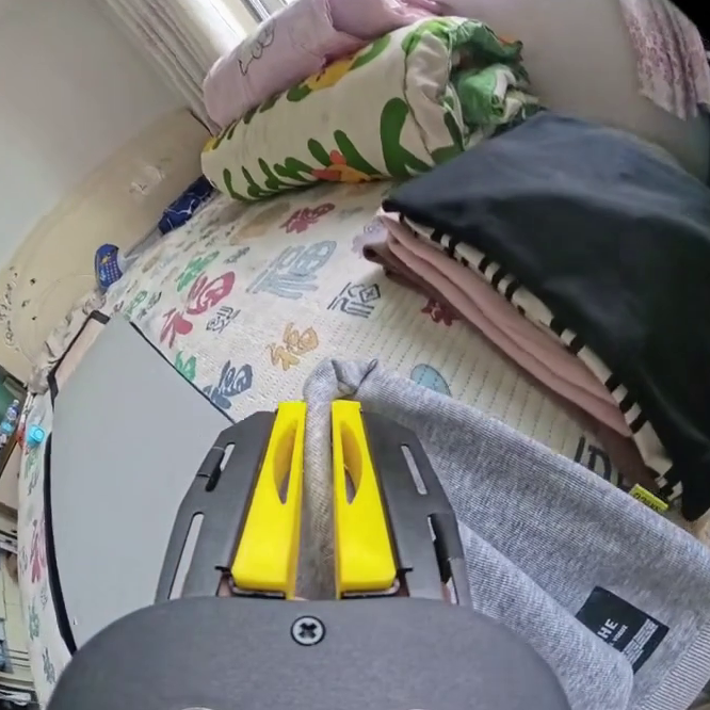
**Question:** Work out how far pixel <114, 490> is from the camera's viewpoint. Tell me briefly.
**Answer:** By my estimate, pixel <114, 490> is 0.53 m from the camera.

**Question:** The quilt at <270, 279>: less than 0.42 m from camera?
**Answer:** no

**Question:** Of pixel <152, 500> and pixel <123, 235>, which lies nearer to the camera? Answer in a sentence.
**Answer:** Between pixel <152, 500> and pixel <123, 235>, the one more in the foreground is pixel <152, 500>.

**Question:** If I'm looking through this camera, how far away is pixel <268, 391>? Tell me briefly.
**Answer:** The distance between the lens and pixel <268, 391> is 0.55 m.

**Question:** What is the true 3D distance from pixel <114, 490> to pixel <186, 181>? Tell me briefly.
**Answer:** Between pixel <114, 490> and pixel <186, 181>, the distance is 3.15 m.

